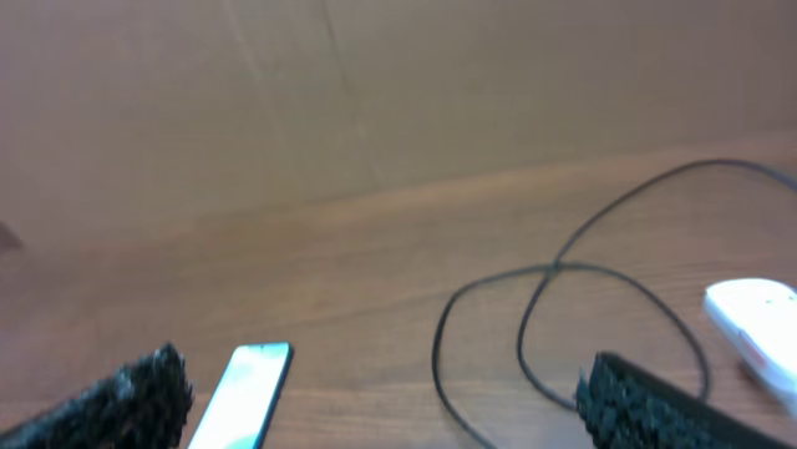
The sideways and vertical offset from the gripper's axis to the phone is 161 mm left and 276 mm down.
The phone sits 397 mm from the camera.
